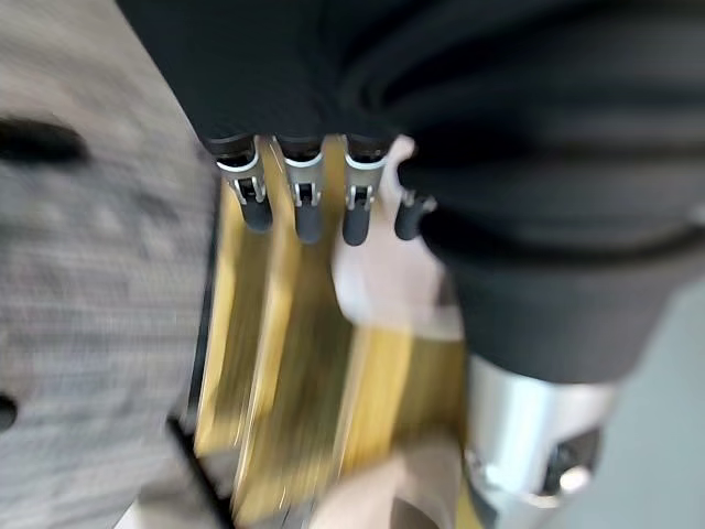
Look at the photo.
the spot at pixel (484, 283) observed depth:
4.6 inches
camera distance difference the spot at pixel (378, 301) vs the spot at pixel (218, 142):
8.5 inches
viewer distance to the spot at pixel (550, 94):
2.4 inches
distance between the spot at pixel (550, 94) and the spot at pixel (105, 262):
26.9 inches
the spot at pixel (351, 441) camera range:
15.0 inches
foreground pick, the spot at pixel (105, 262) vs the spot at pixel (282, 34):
The spot at pixel (282, 34)
